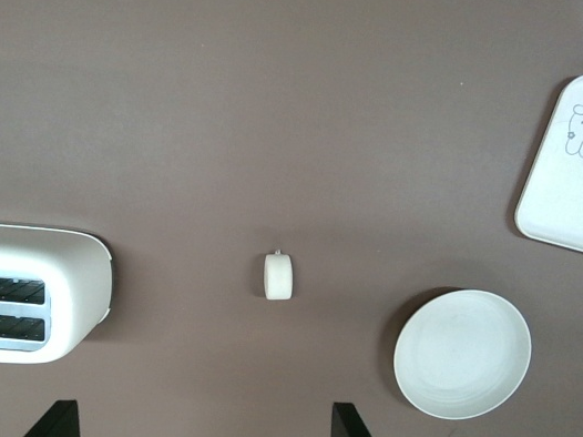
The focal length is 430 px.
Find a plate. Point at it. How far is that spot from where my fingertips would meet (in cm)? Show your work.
Where the fingertips would meet: at (204, 427), depth ≈ 16.4 cm
Plate: at (463, 348), depth ≈ 63.3 cm
Ahead = object depth − fingertip depth = 63.3 − 16.4 = 46.9 cm
Right of the fingertips ≈ 35.5 cm
Down from the fingertips ≈ 6.1 cm
Total distance = √(ahead² + right² + down²) = √(46.9² + 35.5² + 6.1²) = 59.1 cm
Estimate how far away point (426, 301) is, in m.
0.624
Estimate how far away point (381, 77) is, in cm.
56.6
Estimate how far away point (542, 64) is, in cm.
56.6
